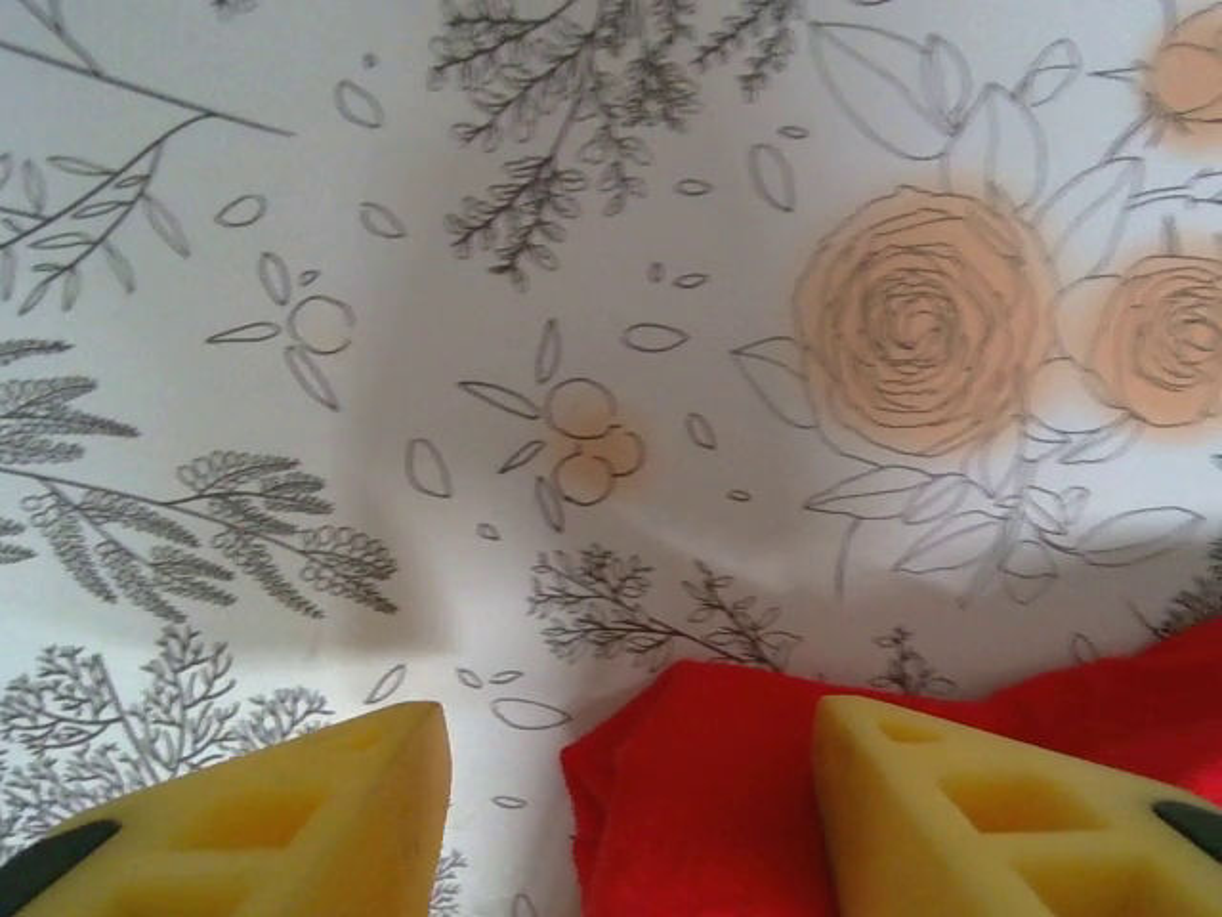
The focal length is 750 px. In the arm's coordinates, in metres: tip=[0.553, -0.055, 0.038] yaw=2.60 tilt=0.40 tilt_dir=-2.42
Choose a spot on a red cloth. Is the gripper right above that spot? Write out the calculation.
Red cloth: pixel (690, 788)
Spot straight below the gripper: (630, 726)
Gap right in the picture ~ 0.007 m
Gap up in the picture ~ -0.005 m
Picture right, in the arm's axes = (cos(yaw), sin(yaw)) = (cos(2.60), sin(2.60)) = (-0.857, 0.516)
Picture up, in the arm's axes = (-sin(yaw), cos(yaw)) = (-0.516, -0.857)
Move = gap right * picture right + gap up * picture up = 0.007 * (-0.857, 0.516) + (-0.005) * (-0.516, -0.857) = (-0.003, 0.008) m
New position = tip + move = (0.553, -0.055) + (-0.003, 0.008) = (0.550, -0.047) m
Length of the move = sqrt((-0.003)**2 + 0.008**2) = 0.009 m
Lined up (within 0.02 m)? 0.009 < 0.02, so yes
